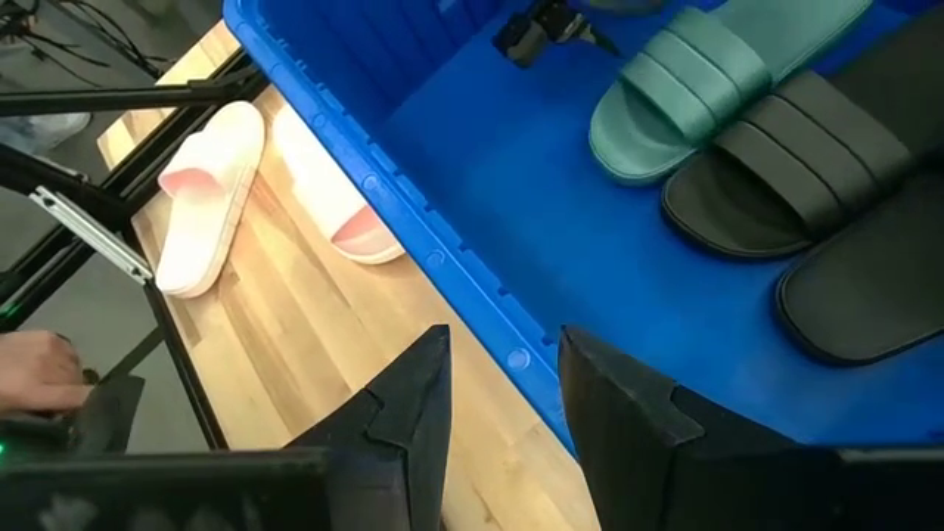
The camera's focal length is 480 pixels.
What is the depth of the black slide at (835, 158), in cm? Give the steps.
Real size ≈ 10.2 cm
Edge pixels: (785, 84), (869, 209)
Size in pixels = sqrt((869 - 785)^2 + (209 - 84)^2) = 151 px
Depth = focal length * real size / size in pixels = 480 * 10.2 / 151 = 32.4 cm
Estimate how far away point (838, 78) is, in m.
0.359
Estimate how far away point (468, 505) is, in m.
0.389
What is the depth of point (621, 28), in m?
0.475
